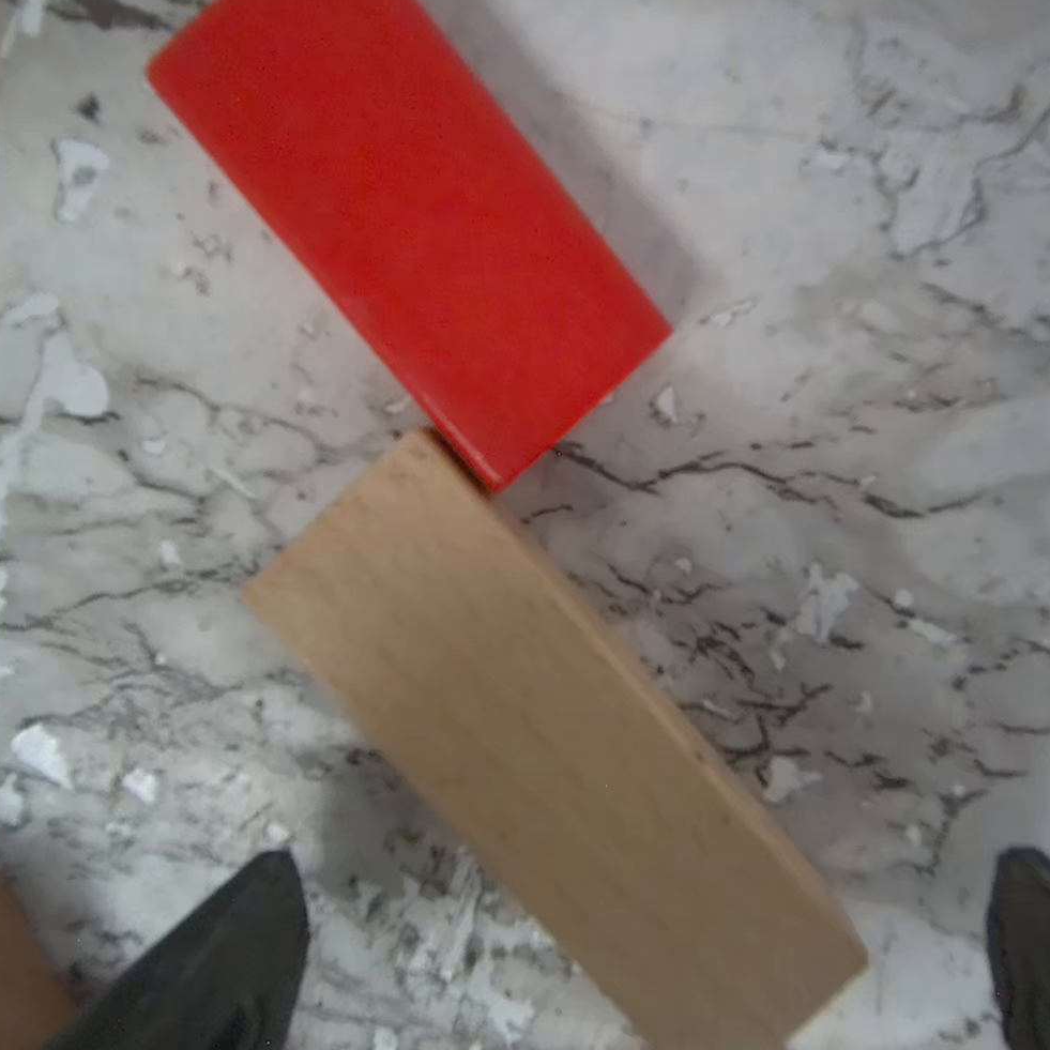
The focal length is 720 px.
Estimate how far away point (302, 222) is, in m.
0.083
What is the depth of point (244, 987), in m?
0.085
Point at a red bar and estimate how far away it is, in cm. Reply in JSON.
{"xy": [407, 184], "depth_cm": 8.4}
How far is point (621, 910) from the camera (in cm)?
9.1
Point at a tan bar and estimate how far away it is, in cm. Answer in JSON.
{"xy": [551, 742], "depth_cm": 8.9}
